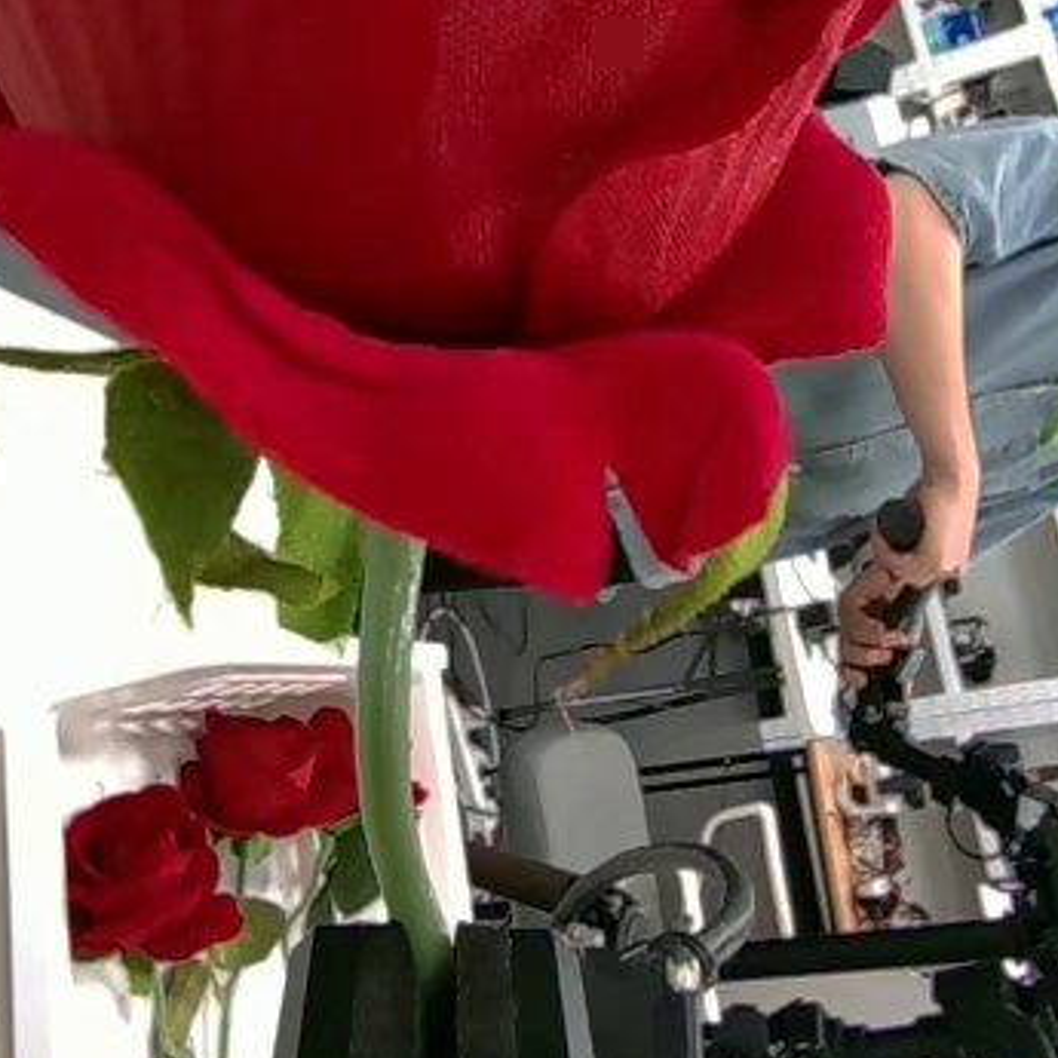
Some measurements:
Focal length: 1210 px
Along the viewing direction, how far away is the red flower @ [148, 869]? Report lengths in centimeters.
Estimated at 54 cm.
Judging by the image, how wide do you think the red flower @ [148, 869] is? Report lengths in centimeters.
Best guess: 7 cm.
